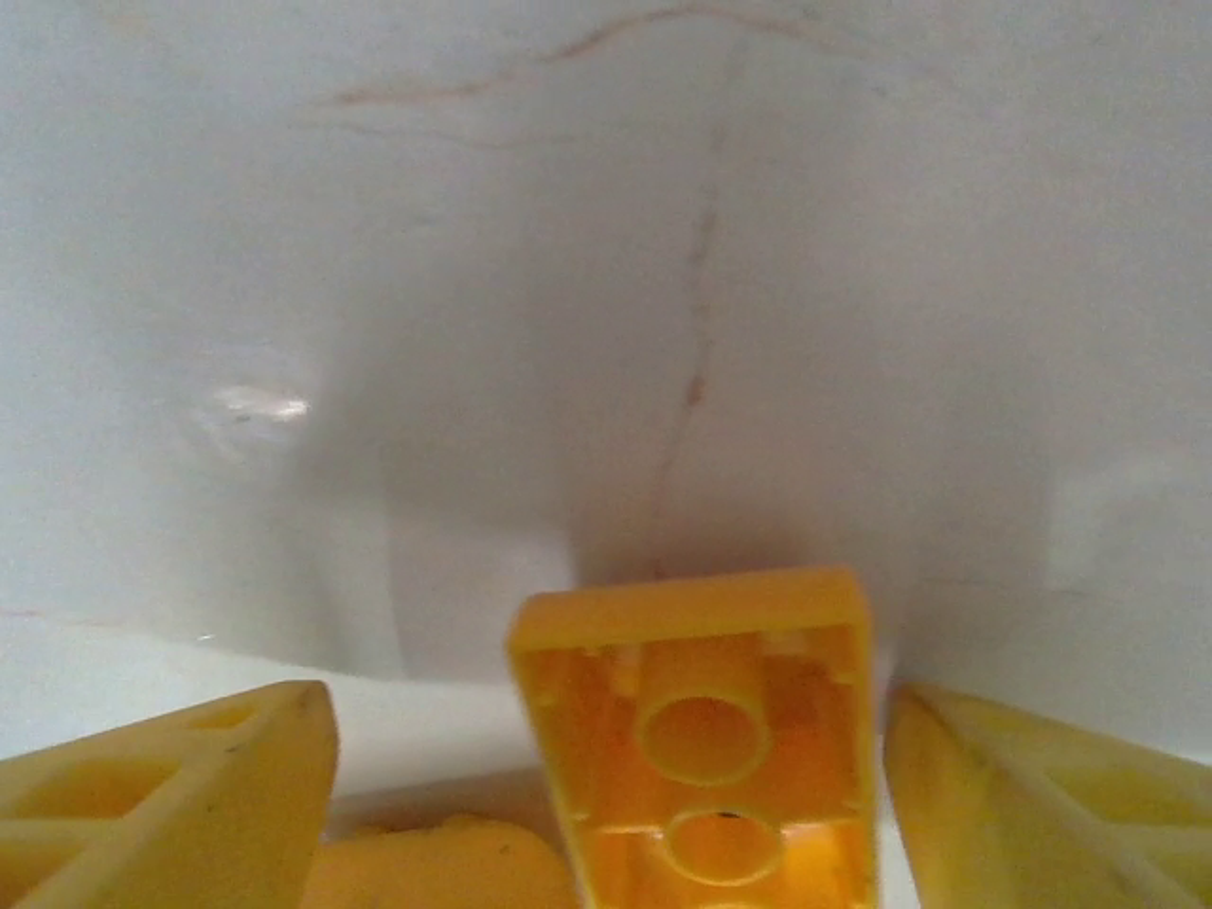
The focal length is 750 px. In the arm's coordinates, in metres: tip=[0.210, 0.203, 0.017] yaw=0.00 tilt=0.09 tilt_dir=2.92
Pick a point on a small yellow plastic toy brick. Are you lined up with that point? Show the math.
Small yellow plastic toy brick: at (701, 709)
Going straight down, the gripper lands at: (613, 720)
Error right in the image ≈ 0.010 m
Error up in the image ≈ 0.014 m
Image right, in the arm's axes = (cos(yaw), sin(yaw)) = (cos(0.00), sin(0.00)) = (1.000, 0.000)
Image up, in the arm's axes = (-sin(yaw), cos(yaw)) = (0.000, 1.000)
Move = error right × image right + error up × image up = 0.010 × (1.000, 0.000) + 0.014 × (0.000, 1.000) = (0.010, 0.014) m
Goal = tip + move = (0.210, 0.203) + (0.010, 0.014) = (0.220, 0.217) m
Distance to move = √(0.010² + 0.014²) = 0.017 m
Lined up (within 0.02 m)? 0.017 < 0.02, so yes
